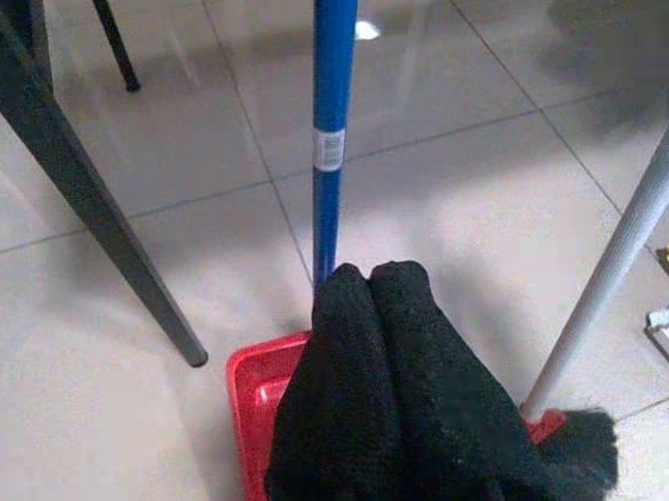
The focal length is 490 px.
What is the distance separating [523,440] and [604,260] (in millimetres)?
321

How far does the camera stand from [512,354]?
0.658 metres

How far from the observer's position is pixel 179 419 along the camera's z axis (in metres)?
0.596

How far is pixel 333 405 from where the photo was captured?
6.3cm

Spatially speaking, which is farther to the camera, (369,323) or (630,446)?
(630,446)

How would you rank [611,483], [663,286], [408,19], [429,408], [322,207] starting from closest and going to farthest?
1. [429,408]
2. [322,207]
3. [611,483]
4. [663,286]
5. [408,19]

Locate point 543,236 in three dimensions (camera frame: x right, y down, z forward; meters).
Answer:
(0.330, -0.023, 0.757)

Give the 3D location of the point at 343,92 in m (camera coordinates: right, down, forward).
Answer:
(0.005, -0.078, 0.237)

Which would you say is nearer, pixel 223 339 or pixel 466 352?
pixel 466 352

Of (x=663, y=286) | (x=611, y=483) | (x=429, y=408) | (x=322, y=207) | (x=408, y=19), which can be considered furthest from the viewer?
(x=408, y=19)

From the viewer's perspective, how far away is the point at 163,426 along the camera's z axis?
23.33 inches

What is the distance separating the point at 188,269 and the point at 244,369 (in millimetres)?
211

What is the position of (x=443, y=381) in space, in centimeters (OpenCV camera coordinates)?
(1.5, 1.8, 6.5)

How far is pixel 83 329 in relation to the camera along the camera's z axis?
25.45 inches

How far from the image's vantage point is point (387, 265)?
0.096 metres

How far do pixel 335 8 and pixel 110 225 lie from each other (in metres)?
0.253

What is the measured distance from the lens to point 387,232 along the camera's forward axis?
75.4cm

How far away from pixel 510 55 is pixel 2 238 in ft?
3.103

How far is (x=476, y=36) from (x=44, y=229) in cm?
85.9

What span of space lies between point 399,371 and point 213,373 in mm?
603

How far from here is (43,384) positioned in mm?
612

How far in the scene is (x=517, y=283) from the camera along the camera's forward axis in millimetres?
712

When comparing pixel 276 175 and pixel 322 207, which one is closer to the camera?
pixel 322 207
